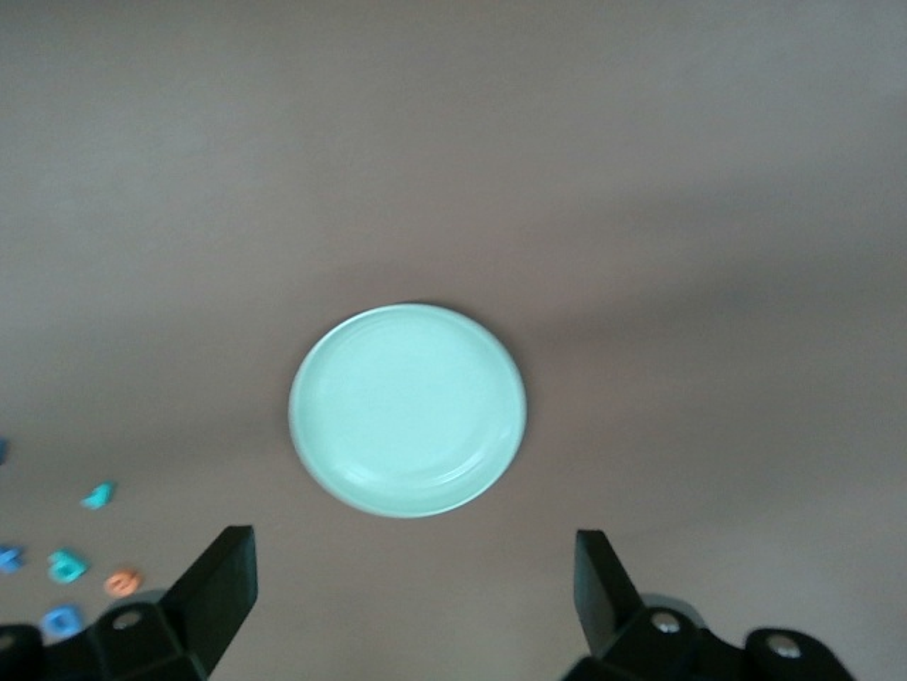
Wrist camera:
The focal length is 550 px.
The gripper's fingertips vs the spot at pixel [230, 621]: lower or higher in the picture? In the picture, the gripper's fingertips appear higher than the spot at pixel [230, 621].
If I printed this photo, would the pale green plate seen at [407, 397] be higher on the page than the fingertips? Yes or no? Yes.
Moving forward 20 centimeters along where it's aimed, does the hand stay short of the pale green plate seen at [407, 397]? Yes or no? yes
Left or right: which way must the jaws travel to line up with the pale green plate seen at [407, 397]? Easy: left.
